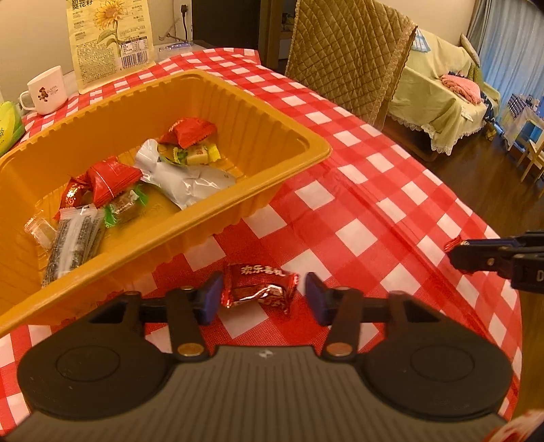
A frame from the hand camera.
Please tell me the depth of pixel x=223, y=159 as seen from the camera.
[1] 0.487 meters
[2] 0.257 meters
2
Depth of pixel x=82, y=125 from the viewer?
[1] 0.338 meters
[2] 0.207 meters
2
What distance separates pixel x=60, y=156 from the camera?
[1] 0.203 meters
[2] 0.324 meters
1
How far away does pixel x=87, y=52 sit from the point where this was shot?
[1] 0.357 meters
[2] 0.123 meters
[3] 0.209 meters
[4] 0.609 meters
1
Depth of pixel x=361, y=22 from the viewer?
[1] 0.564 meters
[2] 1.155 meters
1
